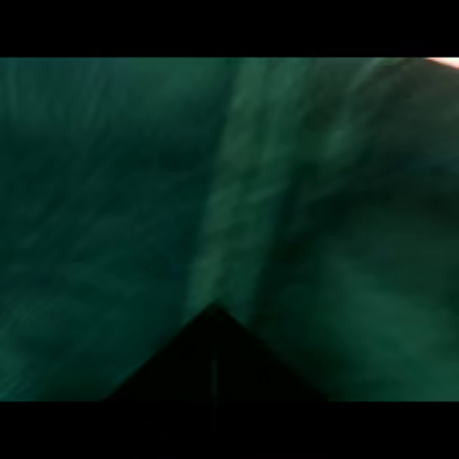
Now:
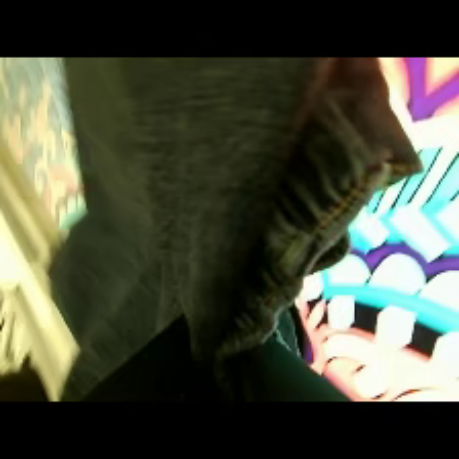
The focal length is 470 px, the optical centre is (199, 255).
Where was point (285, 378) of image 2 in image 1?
on the gripper
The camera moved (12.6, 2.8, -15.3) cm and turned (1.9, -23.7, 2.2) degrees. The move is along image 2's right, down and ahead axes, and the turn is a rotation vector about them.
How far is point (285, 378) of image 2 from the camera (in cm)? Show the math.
In image 1: it moves with the camera, so can't triangulate
Depth by eye ≈ 11.1 cm
